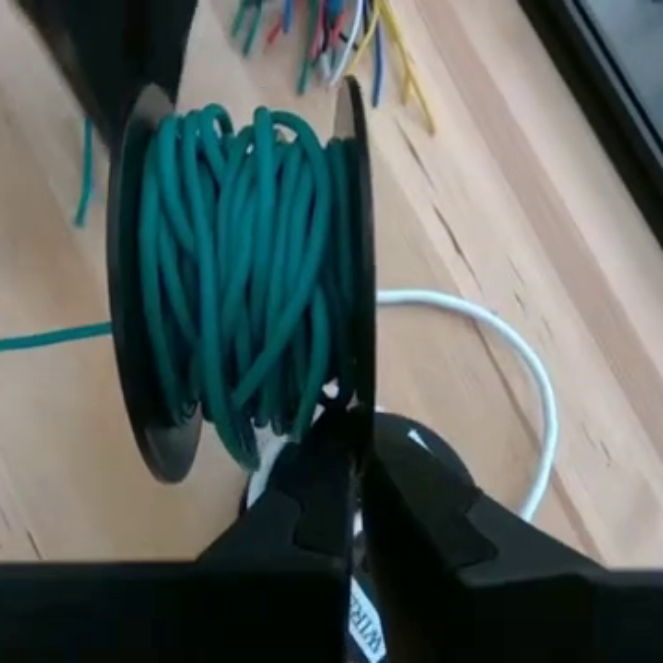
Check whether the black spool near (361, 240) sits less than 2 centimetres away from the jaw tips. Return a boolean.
False
